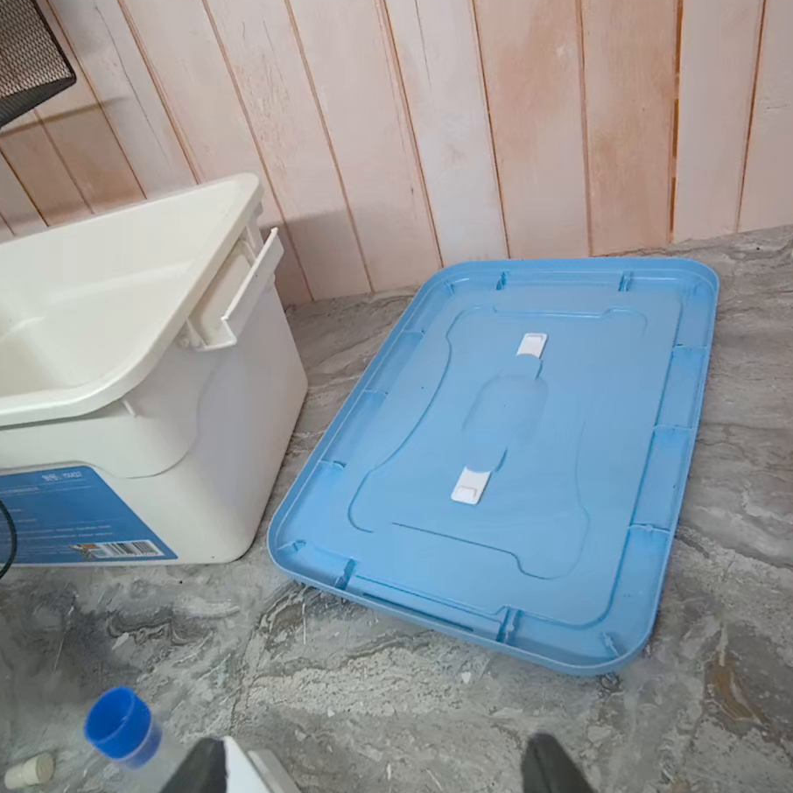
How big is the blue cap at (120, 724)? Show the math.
Actual size ≈ 2.2 cm
Edge pixels: (95, 703), (154, 753)
Size in the image = √((154 - 95)² + (753 - 703)²) = 77 px
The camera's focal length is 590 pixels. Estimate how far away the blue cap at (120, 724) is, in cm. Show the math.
Depth = focal length · actual size / size in the image = 590 · 2.2 / 77 = 16.9 cm
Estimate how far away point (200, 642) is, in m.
0.379
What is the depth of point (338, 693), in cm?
32.6
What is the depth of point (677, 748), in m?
0.260
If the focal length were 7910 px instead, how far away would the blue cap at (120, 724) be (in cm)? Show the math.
Depth = focal length · actual size / size in the image = 7910 · 2.2 / 77 = 226.0 cm
